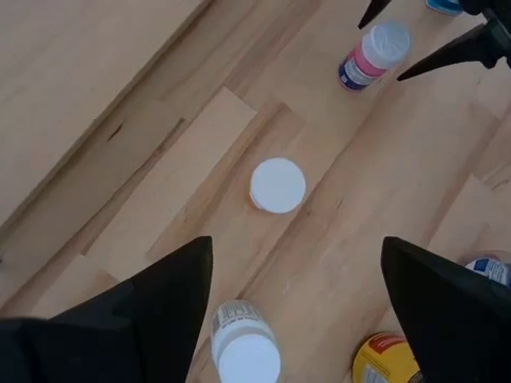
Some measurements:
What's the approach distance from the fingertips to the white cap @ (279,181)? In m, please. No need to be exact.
0.17
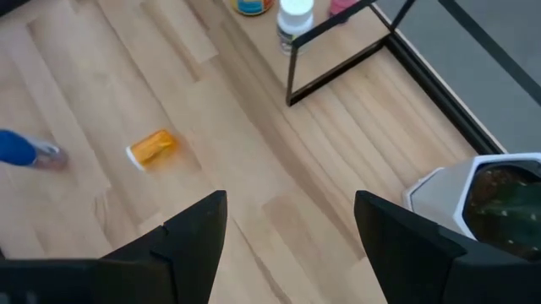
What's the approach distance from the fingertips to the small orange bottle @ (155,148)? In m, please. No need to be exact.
0.31
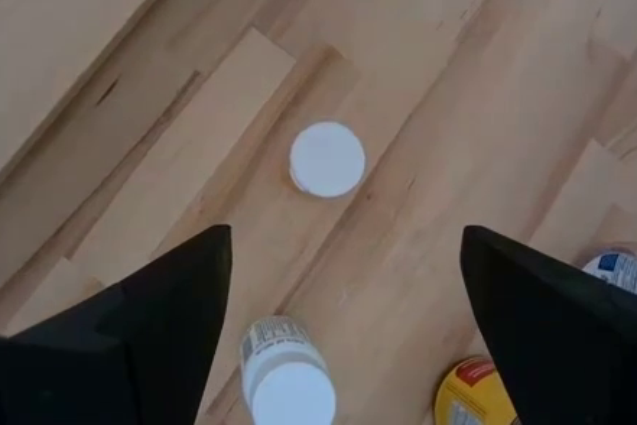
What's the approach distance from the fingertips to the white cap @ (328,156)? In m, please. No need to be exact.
0.17
